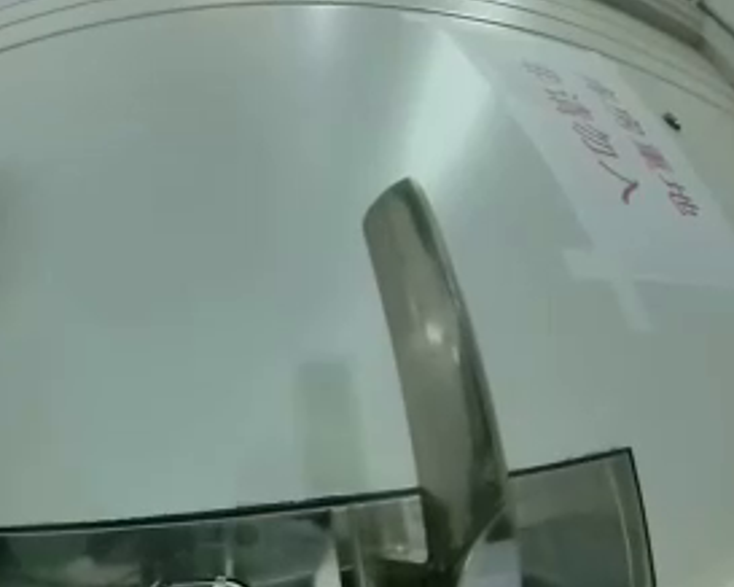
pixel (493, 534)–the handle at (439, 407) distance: 0.035 meters
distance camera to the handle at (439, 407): 0.108 meters
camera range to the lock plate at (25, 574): 0.088 meters
